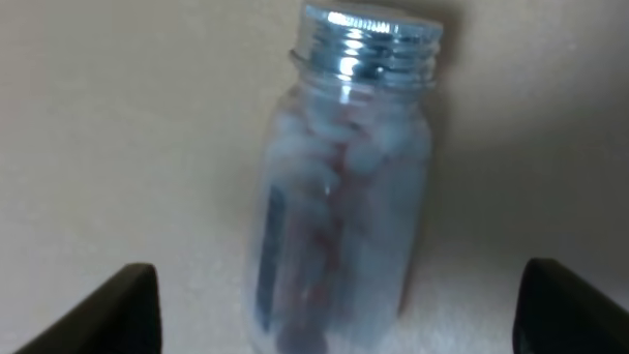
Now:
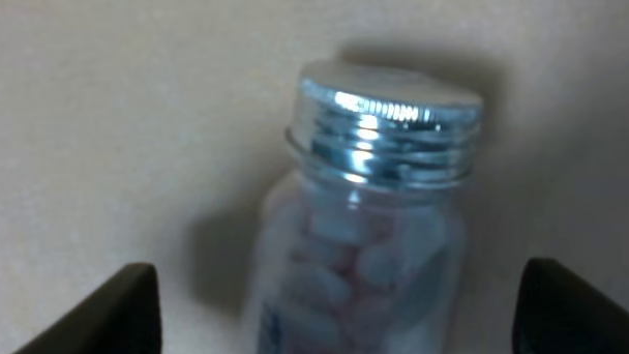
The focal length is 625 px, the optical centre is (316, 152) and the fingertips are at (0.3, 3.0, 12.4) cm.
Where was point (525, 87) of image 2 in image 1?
[480, 24]
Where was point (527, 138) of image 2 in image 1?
[483, 64]
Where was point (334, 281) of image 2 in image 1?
[327, 166]
